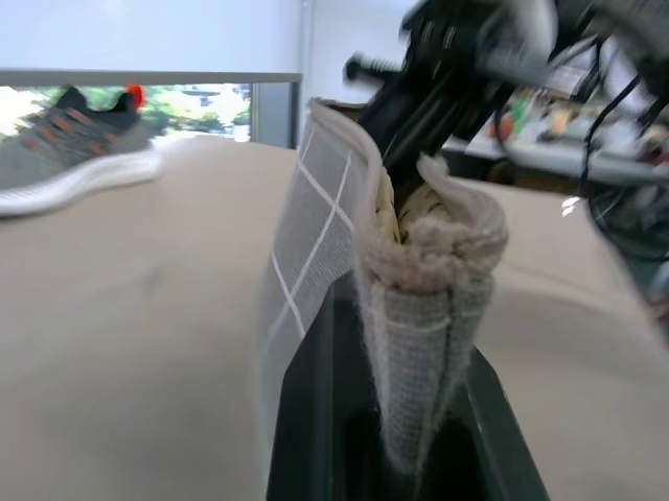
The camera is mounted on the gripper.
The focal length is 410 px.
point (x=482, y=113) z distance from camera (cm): 17
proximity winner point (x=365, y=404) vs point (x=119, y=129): point (x=365, y=404)
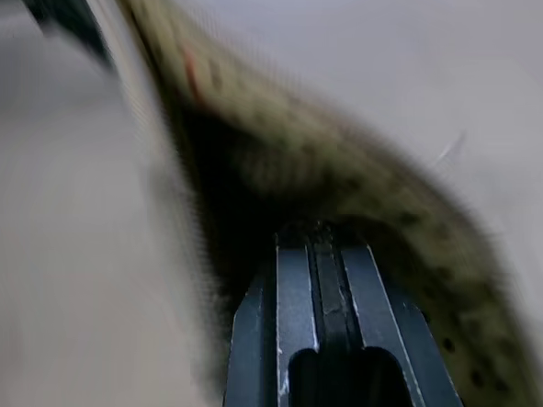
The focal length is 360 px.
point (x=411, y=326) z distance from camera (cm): 6
